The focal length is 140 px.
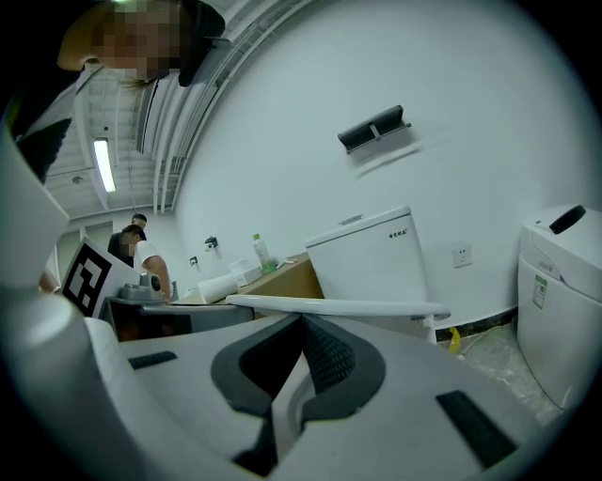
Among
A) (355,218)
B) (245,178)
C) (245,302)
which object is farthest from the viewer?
(245,178)

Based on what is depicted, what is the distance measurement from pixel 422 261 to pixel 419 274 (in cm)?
3.6

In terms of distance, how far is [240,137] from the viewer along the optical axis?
3.190ft

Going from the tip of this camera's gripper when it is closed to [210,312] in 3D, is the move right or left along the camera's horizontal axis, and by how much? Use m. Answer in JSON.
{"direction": "left", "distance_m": 0.073}

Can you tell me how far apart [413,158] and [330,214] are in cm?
44.8

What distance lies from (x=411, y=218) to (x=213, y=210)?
172.7 cm

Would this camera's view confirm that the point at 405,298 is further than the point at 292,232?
No

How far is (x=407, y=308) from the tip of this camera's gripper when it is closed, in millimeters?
94

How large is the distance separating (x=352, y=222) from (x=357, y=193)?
239mm

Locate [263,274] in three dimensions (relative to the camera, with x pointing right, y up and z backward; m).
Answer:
(-0.171, -0.154, -0.610)

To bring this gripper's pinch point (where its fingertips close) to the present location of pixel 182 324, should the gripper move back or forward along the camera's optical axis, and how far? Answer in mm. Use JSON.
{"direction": "back", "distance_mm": 22}

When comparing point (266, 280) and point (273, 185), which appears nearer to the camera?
point (266, 280)

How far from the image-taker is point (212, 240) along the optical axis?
4.916ft

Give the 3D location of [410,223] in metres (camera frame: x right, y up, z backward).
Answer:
(0.278, 0.044, -0.311)

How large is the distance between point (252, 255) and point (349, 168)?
3.074ft

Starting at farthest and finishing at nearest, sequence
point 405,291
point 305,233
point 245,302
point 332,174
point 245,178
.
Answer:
point 245,178 > point 305,233 > point 332,174 > point 405,291 > point 245,302

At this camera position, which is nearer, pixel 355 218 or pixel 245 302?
pixel 245 302

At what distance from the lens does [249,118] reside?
882mm

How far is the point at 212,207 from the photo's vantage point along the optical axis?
143.0 cm

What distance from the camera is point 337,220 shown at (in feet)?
2.218

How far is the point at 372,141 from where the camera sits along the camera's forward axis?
0.460 meters

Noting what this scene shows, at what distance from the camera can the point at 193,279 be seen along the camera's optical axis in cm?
254.9

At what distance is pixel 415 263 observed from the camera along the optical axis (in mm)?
313

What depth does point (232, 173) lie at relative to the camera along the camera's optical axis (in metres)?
1.096

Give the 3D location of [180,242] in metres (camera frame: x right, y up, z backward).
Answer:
(-2.854, -0.058, -2.711)

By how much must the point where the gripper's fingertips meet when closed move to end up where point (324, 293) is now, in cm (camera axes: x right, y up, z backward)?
(8.8, -14.5, -39.8)
